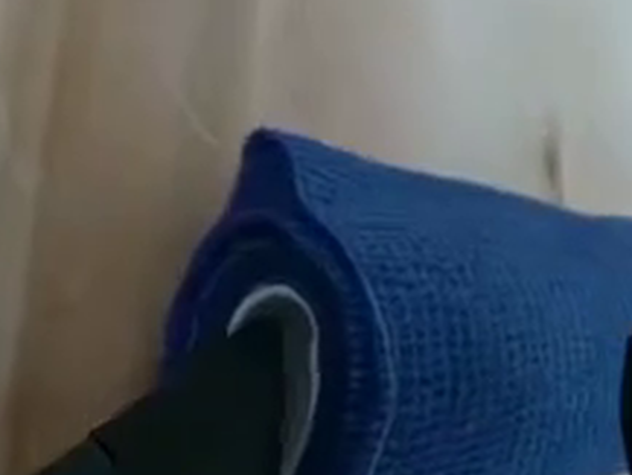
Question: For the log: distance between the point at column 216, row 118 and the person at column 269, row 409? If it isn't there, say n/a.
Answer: n/a

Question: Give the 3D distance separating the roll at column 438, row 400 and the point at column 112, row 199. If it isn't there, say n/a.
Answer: around 0.049 m

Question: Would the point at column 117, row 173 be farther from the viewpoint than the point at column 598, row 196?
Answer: no

